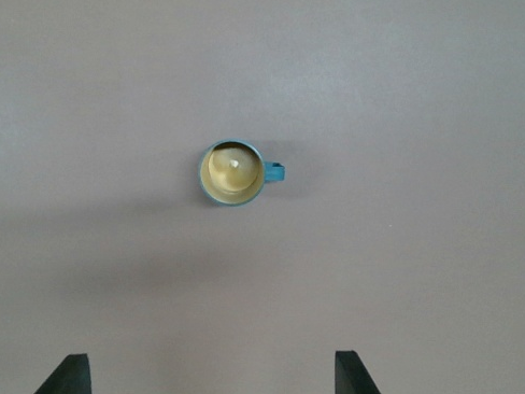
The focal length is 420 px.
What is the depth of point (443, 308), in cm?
62.2
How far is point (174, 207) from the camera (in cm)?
60.8
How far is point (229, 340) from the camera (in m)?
0.641
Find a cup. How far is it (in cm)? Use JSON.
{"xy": [233, 173], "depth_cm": 59.3}
